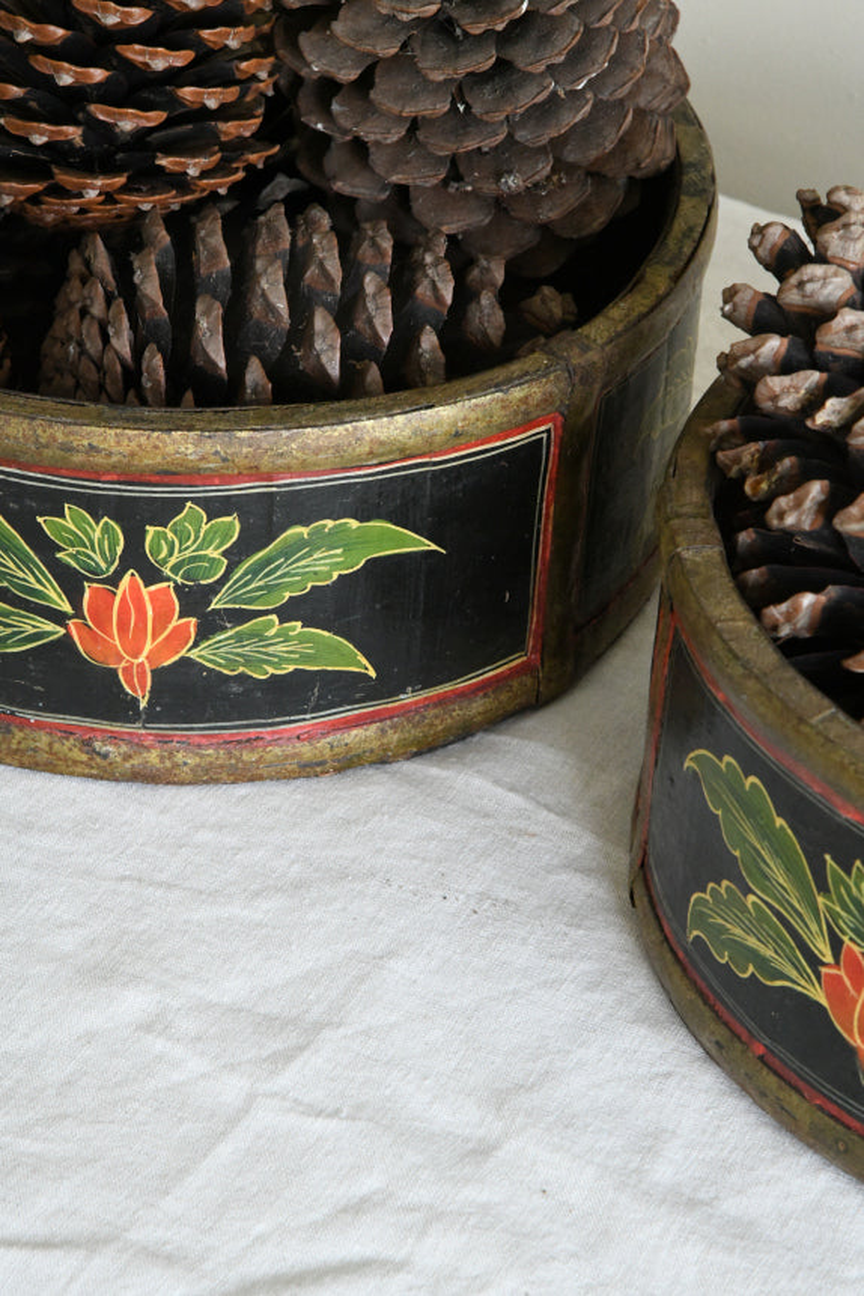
Query: Estimate the distance from the camera to the elongated pine cone at pixel <274, 312>.
Result: 27.8 in
Query: Tell me if the spot at pixel <155, 486> is nearer to the camera than 13 in. Answer yes or no.
Result: no
Query: How far does the camera sit from the spot at pixel <366, 1004>?
Result: 27.4 in
